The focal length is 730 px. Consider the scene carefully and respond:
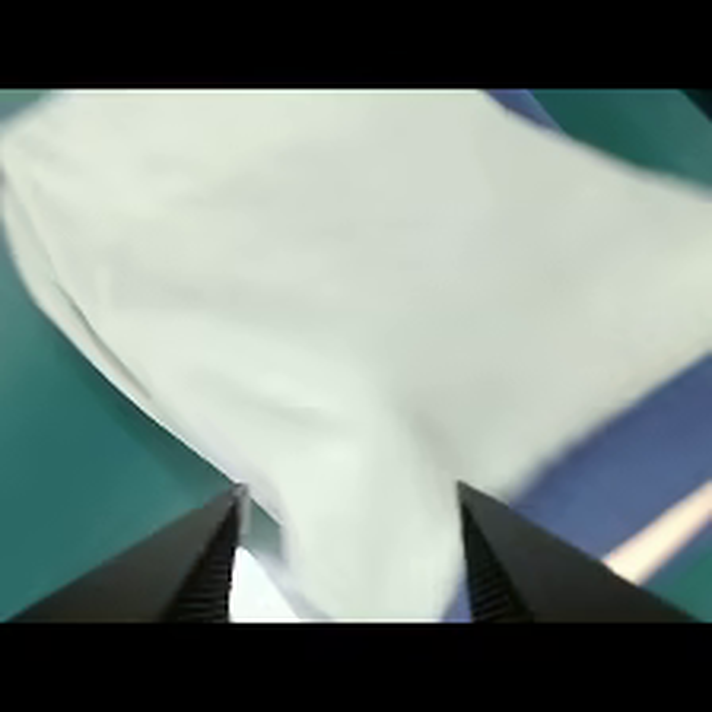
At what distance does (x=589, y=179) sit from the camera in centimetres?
40.5

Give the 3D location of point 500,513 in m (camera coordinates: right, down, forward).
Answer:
(0.040, 0.025, 0.151)

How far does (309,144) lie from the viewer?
1.399ft

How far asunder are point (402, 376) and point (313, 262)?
0.08m

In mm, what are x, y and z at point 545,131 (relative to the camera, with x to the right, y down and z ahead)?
(134, -150, 414)

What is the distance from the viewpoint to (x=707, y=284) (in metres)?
0.39

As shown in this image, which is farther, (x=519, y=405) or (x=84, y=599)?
(x=519, y=405)

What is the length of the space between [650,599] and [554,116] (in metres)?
0.37

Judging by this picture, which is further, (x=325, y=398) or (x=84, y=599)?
(x=325, y=398)

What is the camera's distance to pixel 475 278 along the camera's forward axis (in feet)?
1.33

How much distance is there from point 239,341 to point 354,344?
0.06 meters

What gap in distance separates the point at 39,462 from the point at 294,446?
13.6 cm

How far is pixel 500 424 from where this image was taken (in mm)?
393

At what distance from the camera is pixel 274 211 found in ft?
1.38

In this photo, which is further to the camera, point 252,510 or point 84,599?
point 252,510

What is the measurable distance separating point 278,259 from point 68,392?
0.14 meters

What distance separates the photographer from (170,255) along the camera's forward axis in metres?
0.42

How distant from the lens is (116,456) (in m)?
0.39

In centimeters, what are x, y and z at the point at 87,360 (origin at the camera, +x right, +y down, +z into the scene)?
(-12.2, -1.9, 40.1)

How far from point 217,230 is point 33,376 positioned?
5.18 inches

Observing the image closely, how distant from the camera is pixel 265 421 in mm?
388
